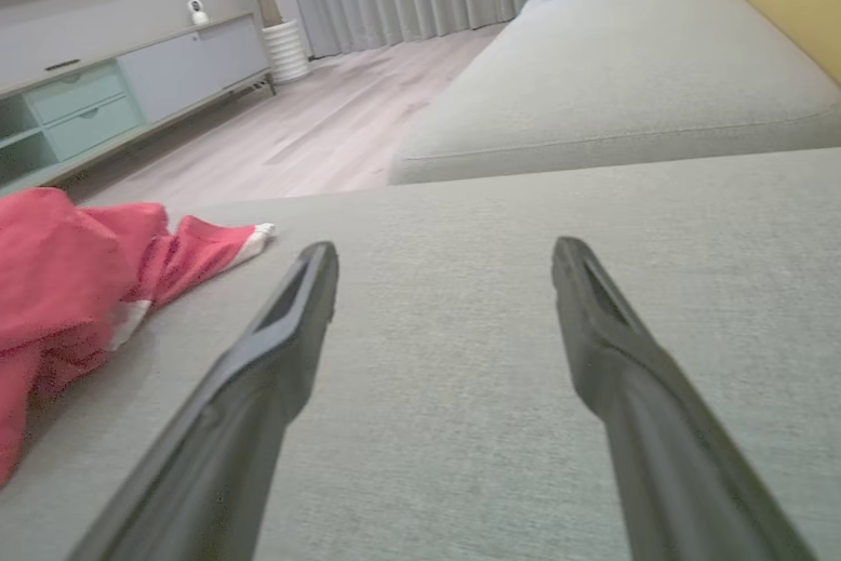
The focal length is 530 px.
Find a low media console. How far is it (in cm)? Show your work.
Position in the image: (11, 141)
Opposite edges: (25, 83), (58, 178)
Size in pixels = √((58 − 25)² + (178 − 83)²) = 101 px
Real size ≈ 37.3 cm
Depth = focal length × real size / size in pixels = 530 × 37.3 / 101 = 195.7 cm
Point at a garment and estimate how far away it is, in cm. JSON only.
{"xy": [26, 305], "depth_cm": 29.4}
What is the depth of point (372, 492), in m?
0.21
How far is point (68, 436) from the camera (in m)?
0.30
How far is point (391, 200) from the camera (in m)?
0.48
